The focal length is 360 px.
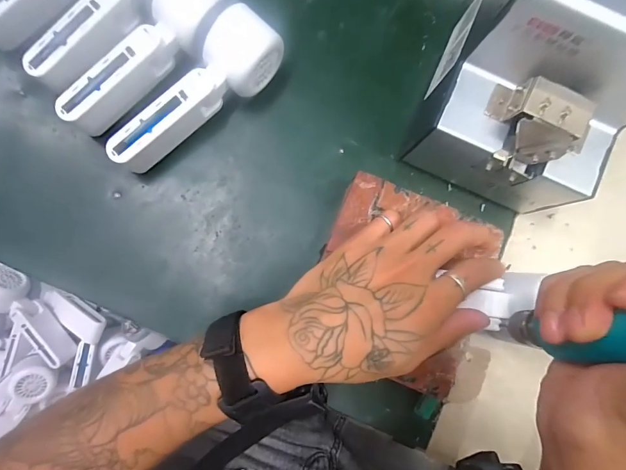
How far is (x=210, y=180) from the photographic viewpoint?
0.323m

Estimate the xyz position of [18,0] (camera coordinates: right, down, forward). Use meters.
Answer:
(-0.236, -0.187, 0.284)

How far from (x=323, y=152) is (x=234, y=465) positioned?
1.131 feet

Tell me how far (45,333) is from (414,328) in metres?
0.518

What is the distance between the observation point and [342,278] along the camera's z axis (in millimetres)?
243

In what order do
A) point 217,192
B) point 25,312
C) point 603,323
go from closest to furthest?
point 603,323 → point 217,192 → point 25,312

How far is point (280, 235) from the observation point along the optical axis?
1.063 ft

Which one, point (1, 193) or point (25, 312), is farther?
point (25, 312)

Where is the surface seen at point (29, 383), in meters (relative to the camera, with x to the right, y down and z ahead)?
(-0.394, 0.207, 0.475)

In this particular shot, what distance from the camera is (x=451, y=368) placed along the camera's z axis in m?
0.280

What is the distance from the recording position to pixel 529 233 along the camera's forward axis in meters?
0.341

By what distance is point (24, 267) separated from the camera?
29.2cm

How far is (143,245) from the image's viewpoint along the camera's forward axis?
0.988 feet

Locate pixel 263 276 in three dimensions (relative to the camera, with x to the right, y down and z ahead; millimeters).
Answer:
(-45, 37, 316)

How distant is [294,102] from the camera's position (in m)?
0.338

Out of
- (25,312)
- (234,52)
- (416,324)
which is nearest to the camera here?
(416,324)

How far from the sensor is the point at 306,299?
9.59 inches

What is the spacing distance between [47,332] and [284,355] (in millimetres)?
449

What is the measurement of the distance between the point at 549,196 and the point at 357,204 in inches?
5.93

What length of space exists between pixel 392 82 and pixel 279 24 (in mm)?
118

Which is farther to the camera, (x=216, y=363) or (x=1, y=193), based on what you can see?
(x=1, y=193)

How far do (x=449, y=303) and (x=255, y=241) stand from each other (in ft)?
0.552

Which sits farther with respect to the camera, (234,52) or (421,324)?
(234,52)
